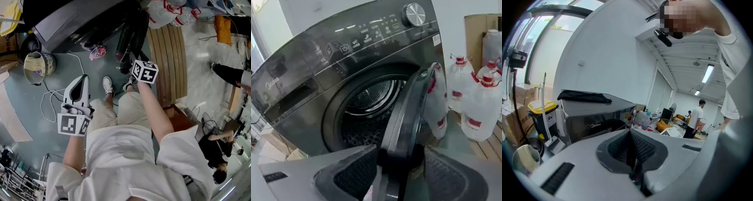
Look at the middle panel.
What distance separates the surface at (x=316, y=113) from the camera? The depth is 26.5 centimeters.
What distance separates the surface at (x=332, y=73) from the camera? The depth is 24.0 centimeters.
What distance separates the surface at (x=353, y=47) from the camera? The depth is 22.7 centimeters.
